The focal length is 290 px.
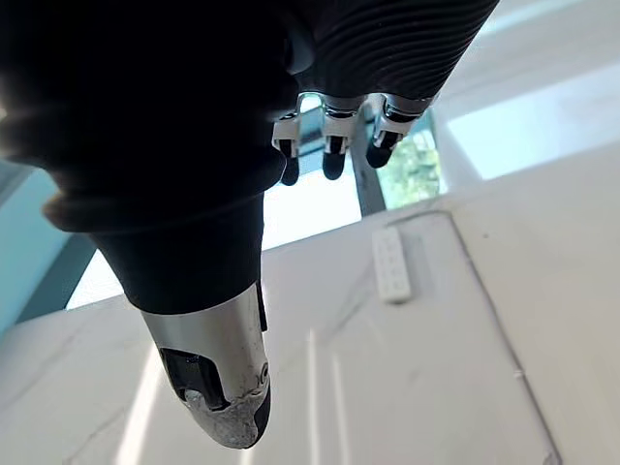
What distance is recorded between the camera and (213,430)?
3.21 inches

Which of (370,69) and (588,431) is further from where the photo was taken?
(588,431)

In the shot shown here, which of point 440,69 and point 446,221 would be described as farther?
point 446,221

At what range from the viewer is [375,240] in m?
0.78

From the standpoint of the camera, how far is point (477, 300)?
607 mm

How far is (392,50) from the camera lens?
6.8cm

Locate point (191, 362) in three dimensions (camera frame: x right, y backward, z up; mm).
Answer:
(-24, -63, -25)

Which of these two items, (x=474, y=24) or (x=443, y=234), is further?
(x=443, y=234)

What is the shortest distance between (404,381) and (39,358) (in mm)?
1112

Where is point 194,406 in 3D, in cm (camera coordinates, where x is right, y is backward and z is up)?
(-2.6, -7.2, -3.9)

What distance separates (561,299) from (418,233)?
12.34 inches

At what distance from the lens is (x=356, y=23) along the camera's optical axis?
0.06 metres

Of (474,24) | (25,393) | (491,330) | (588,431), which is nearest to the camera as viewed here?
(474,24)

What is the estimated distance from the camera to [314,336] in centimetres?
68.4

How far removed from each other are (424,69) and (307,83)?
30 mm

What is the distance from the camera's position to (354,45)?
0.07 meters

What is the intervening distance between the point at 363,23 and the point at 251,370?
0.08 m

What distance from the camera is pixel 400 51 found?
0.07 m

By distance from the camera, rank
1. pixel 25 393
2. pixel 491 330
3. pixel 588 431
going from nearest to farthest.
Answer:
1. pixel 588 431
2. pixel 491 330
3. pixel 25 393

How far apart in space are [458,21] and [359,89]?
2.6 cm

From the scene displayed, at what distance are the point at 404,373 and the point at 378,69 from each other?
0.62m

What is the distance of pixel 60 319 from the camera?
40.33 inches

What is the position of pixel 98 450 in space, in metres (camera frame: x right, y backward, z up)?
(-0.476, -0.683, -0.482)
